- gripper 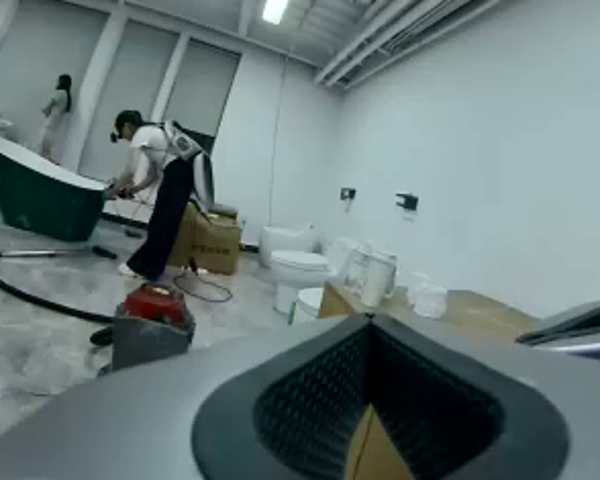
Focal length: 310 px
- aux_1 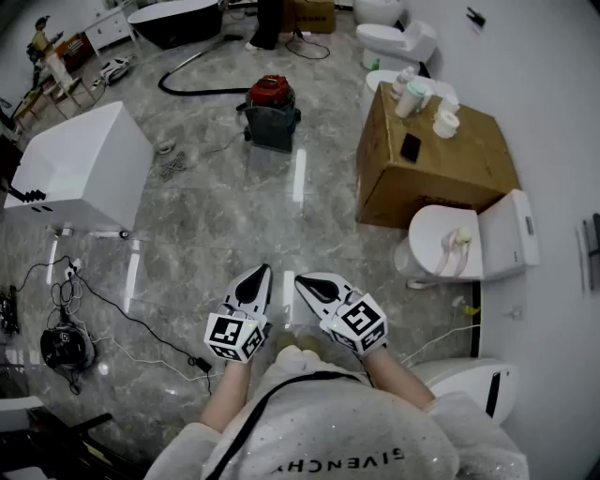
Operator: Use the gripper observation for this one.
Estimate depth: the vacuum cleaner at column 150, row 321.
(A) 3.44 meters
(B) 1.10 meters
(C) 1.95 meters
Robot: (B) 1.10 meters
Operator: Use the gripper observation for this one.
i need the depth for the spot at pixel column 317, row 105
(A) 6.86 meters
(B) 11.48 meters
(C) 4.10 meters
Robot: (C) 4.10 meters
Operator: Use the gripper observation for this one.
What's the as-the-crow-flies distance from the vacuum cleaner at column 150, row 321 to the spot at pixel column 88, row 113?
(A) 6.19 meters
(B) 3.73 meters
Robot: (B) 3.73 meters
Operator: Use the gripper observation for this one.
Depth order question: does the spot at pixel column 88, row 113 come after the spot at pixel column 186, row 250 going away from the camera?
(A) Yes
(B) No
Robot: (A) Yes
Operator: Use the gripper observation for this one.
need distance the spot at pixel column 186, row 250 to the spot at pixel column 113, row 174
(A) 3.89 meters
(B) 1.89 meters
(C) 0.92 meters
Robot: (B) 1.89 meters
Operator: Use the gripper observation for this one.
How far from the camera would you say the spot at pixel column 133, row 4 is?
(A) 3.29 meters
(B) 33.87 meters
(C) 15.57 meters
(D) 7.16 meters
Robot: (A) 3.29 meters
